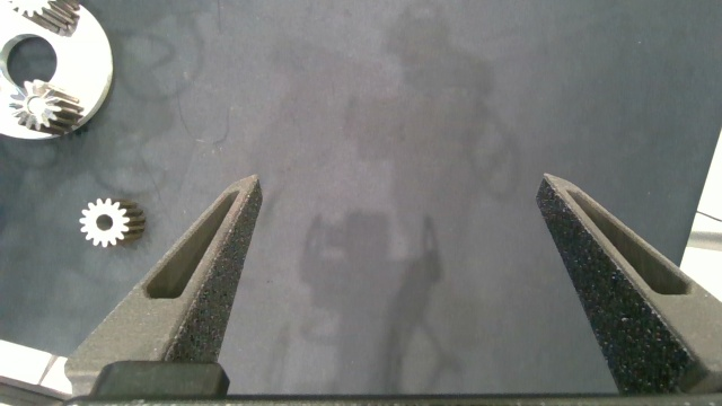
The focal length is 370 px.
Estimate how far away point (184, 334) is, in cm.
7.2
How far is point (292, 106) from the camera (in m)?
0.341
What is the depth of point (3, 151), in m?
0.336
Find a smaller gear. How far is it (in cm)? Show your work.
Position in the image: (114, 219)
Edge pixels: (112, 200), (112, 245)
Size in pixels = 245 - 200 = 45 px
Real size ~ 3.9 cm
Depth = focal length * real size / size in pixels = 370 * 3.9 / 45 = 32.1 cm
